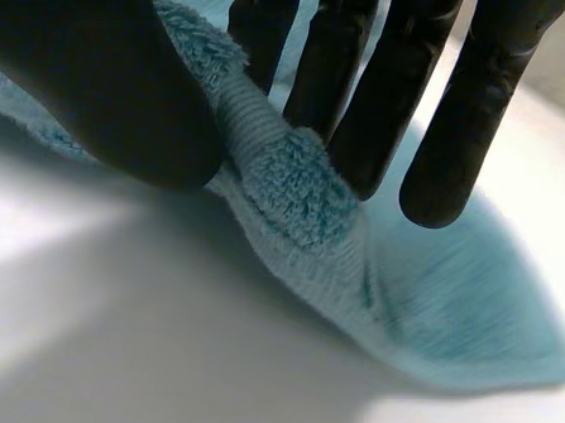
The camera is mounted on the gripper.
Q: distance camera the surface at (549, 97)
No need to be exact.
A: The distance between the camera and the surface at (549, 97) comes out to 23 in.
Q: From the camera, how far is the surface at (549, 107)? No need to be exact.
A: The estimated depth of the surface at (549, 107) from the camera is 22 in.
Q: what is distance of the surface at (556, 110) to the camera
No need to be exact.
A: The z-distance from the camera to the surface at (556, 110) is 22 in.
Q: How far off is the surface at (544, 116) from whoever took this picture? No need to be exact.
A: The distance between the camera and the surface at (544, 116) comes out to 21 in.
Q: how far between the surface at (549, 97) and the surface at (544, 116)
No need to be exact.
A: The distance from the surface at (549, 97) to the surface at (544, 116) is 2 in.
